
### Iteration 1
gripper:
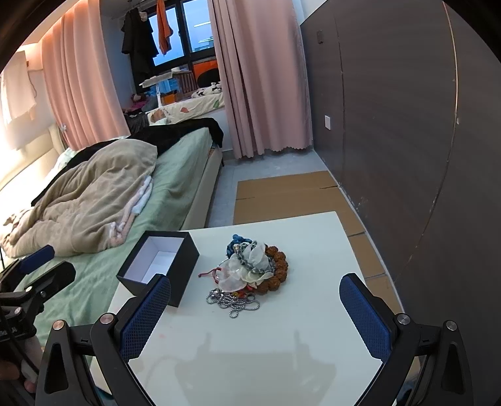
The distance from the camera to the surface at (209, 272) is 30.3 centimetres.

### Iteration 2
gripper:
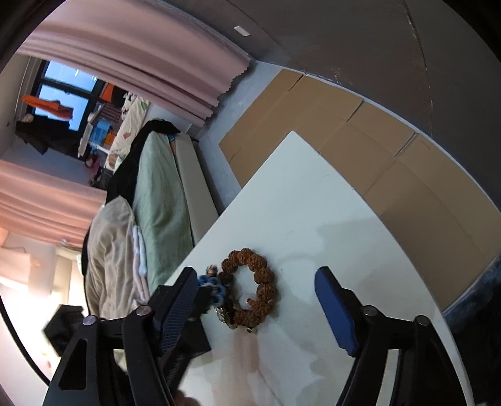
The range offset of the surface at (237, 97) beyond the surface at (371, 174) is 77.3 centimetres.

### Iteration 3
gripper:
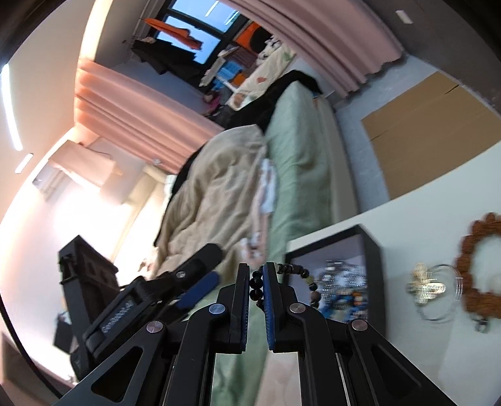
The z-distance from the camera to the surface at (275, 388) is 16.7 centimetres.

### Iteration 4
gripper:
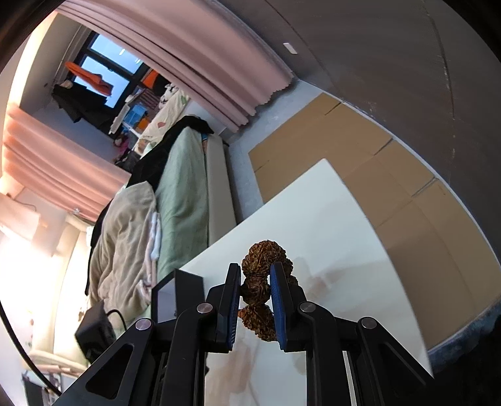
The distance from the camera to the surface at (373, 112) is 66.7 centimetres.
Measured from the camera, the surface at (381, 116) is 61.5 centimetres away.

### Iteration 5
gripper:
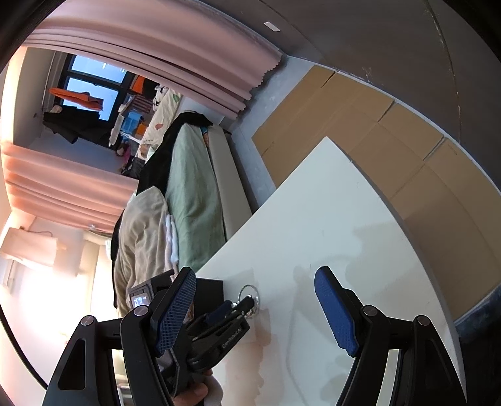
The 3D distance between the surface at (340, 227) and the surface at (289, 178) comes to 10.4 centimetres.
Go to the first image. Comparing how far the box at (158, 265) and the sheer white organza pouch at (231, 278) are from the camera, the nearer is the sheer white organza pouch.
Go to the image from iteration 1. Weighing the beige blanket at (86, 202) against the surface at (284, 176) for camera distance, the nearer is the beige blanket at (86, 202).

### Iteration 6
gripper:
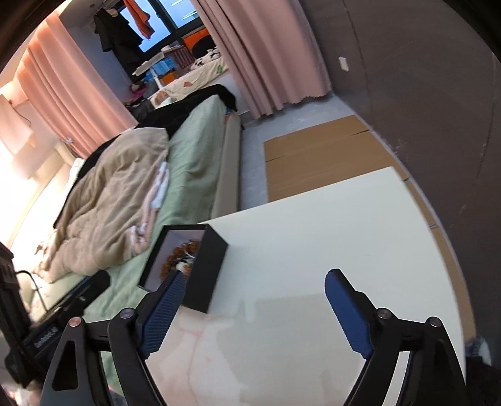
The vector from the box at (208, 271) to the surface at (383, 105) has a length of 95.2 centimetres.
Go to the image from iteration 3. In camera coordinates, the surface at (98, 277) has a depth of 13.7 centimetres.
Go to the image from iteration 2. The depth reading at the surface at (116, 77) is 91.3 centimetres.
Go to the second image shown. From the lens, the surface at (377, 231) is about 12.9 centimetres away.
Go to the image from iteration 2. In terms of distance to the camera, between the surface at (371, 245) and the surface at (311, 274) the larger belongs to the surface at (311, 274).
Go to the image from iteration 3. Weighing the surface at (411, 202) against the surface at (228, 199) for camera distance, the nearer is the surface at (411, 202).
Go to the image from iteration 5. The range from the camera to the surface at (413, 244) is 12.3 centimetres.
